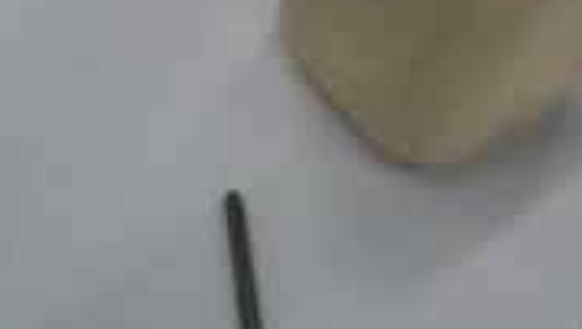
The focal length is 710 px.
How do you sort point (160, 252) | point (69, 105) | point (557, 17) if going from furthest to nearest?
point (69, 105) → point (160, 252) → point (557, 17)

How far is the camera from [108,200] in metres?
0.209

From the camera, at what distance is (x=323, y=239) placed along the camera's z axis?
21.1 centimetres

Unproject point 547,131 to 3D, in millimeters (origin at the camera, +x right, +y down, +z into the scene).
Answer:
(80, -9, 240)

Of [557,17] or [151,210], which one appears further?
[151,210]

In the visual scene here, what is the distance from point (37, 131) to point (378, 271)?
0.114 meters

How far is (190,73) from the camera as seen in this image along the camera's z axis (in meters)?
0.236

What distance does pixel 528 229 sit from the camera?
22.0 centimetres

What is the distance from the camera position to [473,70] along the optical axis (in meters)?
0.179

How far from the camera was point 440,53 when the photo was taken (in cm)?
17.8

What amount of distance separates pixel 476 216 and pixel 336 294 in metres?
0.050

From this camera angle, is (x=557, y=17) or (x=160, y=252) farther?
(x=160, y=252)

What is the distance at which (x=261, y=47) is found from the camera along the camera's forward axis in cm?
24.4

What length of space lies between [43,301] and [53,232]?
0.022 m

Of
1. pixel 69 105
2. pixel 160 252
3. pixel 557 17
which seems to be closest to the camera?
pixel 557 17

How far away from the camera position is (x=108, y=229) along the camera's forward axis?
20.4cm

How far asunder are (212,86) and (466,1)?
96 mm

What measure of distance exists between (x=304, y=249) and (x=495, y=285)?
5.6 cm

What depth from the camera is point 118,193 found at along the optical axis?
211 mm

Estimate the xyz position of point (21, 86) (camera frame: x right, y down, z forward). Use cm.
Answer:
(-8.9, -2.6, 22.6)

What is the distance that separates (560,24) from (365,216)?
0.074 meters

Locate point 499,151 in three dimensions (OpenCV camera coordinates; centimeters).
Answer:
(6.4, -0.3, 23.4)
